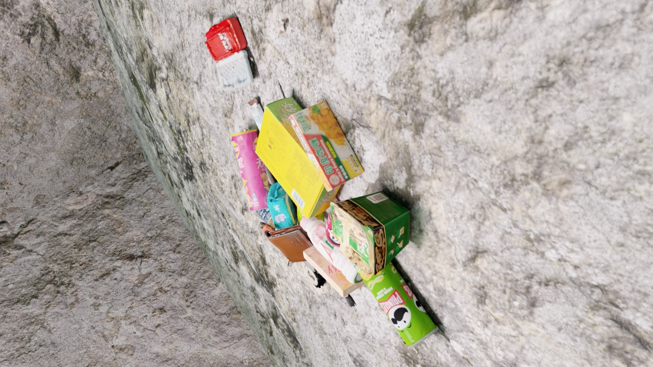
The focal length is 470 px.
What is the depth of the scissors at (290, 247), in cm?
121.5
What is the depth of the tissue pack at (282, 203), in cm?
123.1
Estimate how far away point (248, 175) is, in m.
1.22
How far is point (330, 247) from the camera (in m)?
1.02
